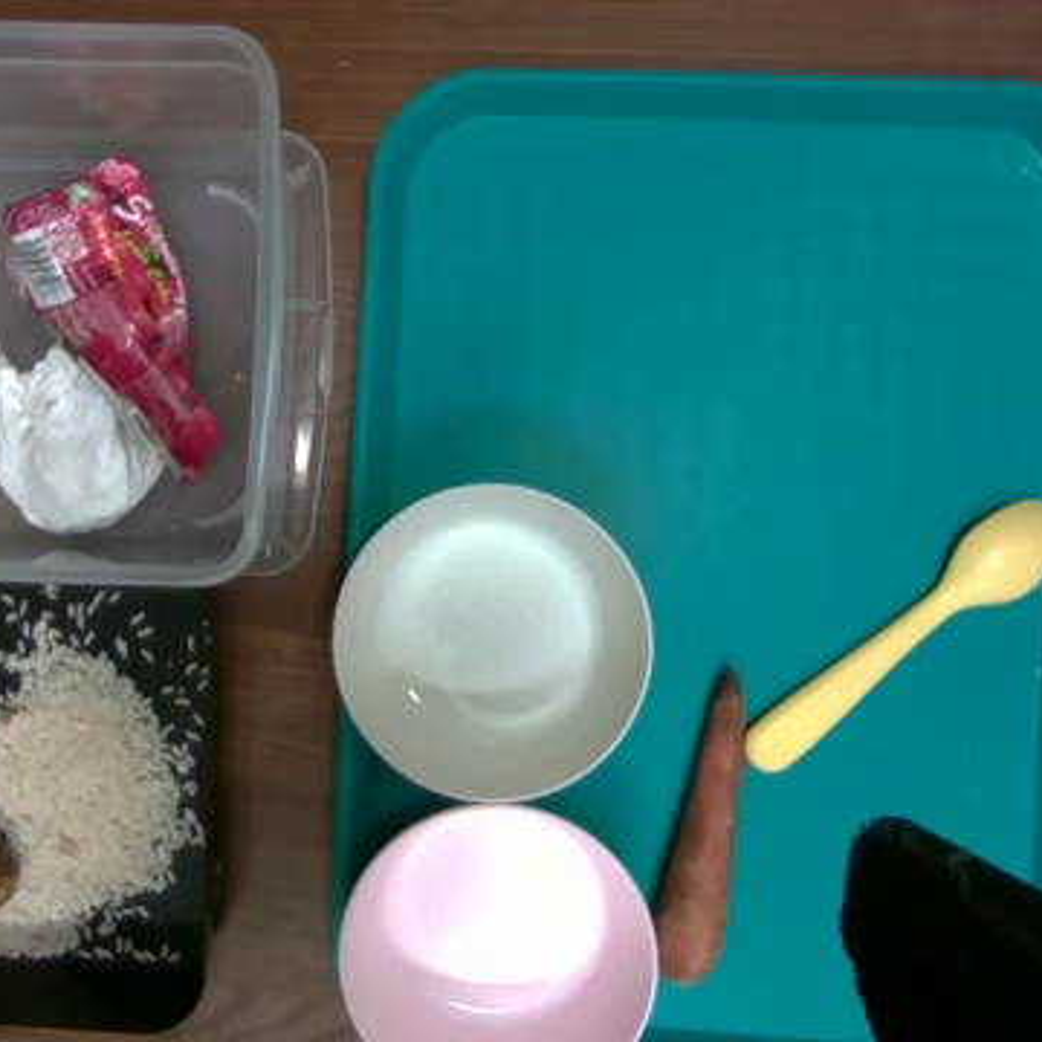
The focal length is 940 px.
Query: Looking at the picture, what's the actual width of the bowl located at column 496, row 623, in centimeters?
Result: It's about 12.6 centimeters across.
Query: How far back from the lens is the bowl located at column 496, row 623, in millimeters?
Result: It's about 398 millimeters away.
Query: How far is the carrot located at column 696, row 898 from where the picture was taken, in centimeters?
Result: The carrot located at column 696, row 898 sits about 37.3 centimeters away.
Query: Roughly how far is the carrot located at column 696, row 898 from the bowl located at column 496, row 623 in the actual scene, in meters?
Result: Somewhere around 0.135 meters.
